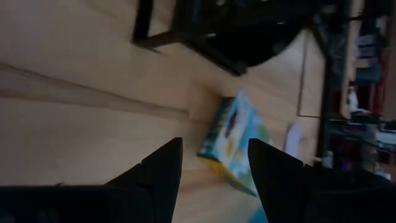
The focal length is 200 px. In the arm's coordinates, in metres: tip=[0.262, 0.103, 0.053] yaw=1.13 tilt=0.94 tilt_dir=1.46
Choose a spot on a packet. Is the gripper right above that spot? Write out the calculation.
Packet: pixel (235, 138)
Where the gripper would land: (150, 135)
Gap right in the image ≈ 0.070 m
Gap up in the image ≈ -0.009 m
Image right, in the arm's axes = (cos(yaw), sin(yaw)) = (cos(1.13), sin(1.13)) = (0.427, 0.904)
Image up, in the arm's axes = (-sin(yaw), cos(yaw)) = (-0.904, 0.427)
Move = gap right × image right + gap up × image up = 0.070 × (0.427, 0.904) + (-0.009) × (-0.904, 0.427) = (0.038, 0.059) m
New position = tip + move = (0.262, 0.103) + (0.038, 0.059) = (0.300, 0.162) m
Length of the move = √(0.038² + 0.059²) = 0.070 m
Lined up (within 0.02 m)? 0.070 ≥ 0.02, so no
